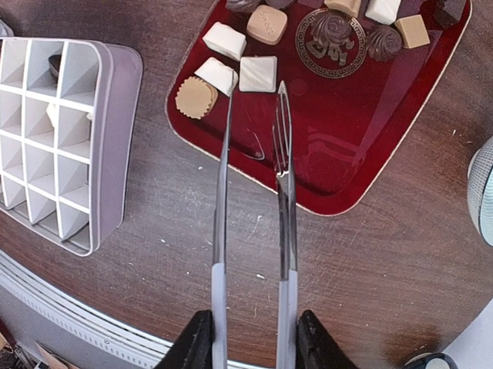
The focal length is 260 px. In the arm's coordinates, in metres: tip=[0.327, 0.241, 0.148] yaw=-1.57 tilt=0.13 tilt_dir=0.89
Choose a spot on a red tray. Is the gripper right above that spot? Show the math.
Red tray: at (351, 119)
Spot straight below the gripper: (269, 194)
Error right in the image ≈ 0.066 m
Error up in the image ≈ 0.064 m
Image right, in the arm's axes = (cos(yaw), sin(yaw)) = (cos(-1.57), sin(-1.57)) = (0.001, -1.000)
Image up, in the arm's axes = (-sin(yaw), cos(yaw)) = (1.000, 0.001)
Move = error right · image right + error up · image up = 0.066 · (0.001, -1.000) + 0.064 · (1.000, 0.001) = (0.064, -0.066) m
Goal = tip + move = (0.327, 0.241) + (0.064, -0.066) = (0.391, 0.175) m
Length of the move = √(0.064² + (-0.066)²) = 0.092 m
Lined up (within 0.02 m)? 0.092 ≥ 0.02, so no
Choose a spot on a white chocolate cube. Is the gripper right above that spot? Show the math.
White chocolate cube: at (221, 38)
Spot straight below the gripper: (269, 194)
Error right in the image ≈ -0.029 m
Error up in the image ≈ 0.121 m
Image right, in the arm's axes = (cos(yaw), sin(yaw)) = (cos(-1.57), sin(-1.57)) = (0.001, -1.000)
Image up, in the arm's axes = (-sin(yaw), cos(yaw)) = (1.000, 0.001)
Move = error right · image right + error up · image up = -0.029 · (0.001, -1.000) + 0.121 · (1.000, 0.001) = (0.121, 0.029) m
Goal = tip + move = (0.327, 0.241) + (0.121, 0.029) = (0.448, 0.270) m
Length of the move = √(0.121² + 0.029²) = 0.124 m
Lined up (within 0.02 m)? 0.124 ≥ 0.02, so no
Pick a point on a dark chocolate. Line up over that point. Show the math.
Dark chocolate: at (384, 41)
Spot straight below the gripper: (269, 194)
Error right in the image ≈ 0.084 m
Error up in the image ≈ 0.124 m
Image right, in the arm's axes = (cos(yaw), sin(yaw)) = (cos(-1.57), sin(-1.57)) = (0.001, -1.000)
Image up, in the arm's axes = (-sin(yaw), cos(yaw)) = (1.000, 0.001)
Move = error right · image right + error up · image up = 0.084 · (0.001, -1.000) + 0.124 · (1.000, 0.001) = (0.124, -0.084) m
Goal = tip + move = (0.327, 0.241) + (0.124, -0.084) = (0.451, 0.157) m
Length of the move = √(0.124² + (-0.084)²) = 0.150 m
Lined up already (within 0.02 m)? 0.150 ≥ 0.02, so no
